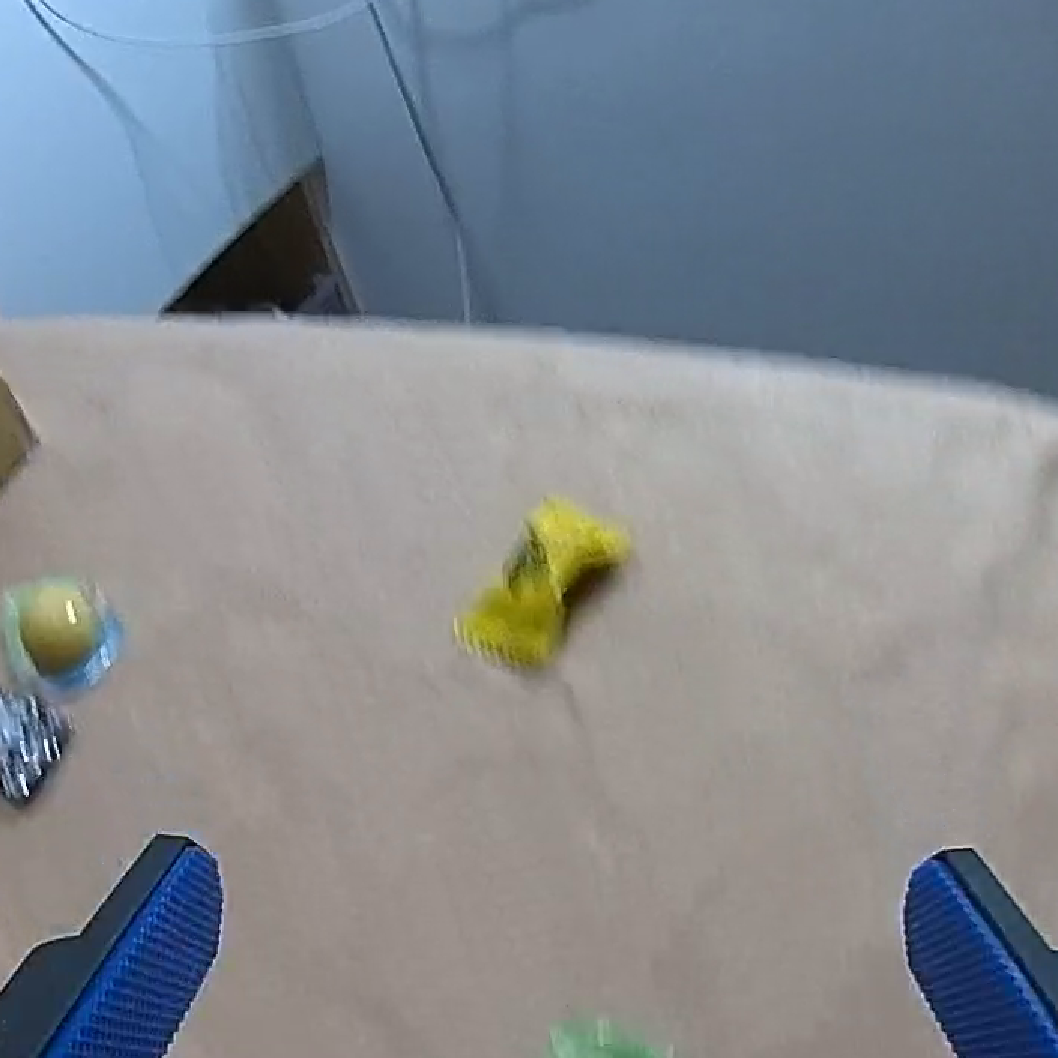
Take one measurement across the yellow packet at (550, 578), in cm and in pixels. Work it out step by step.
Physical span ≈ 4.7 cm
Endpoints: (492, 660), (595, 516)
Span in the image = √((595 − 492)² + (660 − 516)²) = 177 px
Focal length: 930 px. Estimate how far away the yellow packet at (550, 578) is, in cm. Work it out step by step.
Distance = focal length × physical span ÷ span in the image = 930 × 4.7 ÷ 177 = 24.7 cm
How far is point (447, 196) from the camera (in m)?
0.733
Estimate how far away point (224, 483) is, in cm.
29.0
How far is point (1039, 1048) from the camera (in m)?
0.072
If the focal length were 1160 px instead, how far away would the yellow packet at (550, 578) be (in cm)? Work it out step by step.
Distance = focal length × physical span ÷ span in the image = 1160 × 4.7 ÷ 177 = 30.8 cm
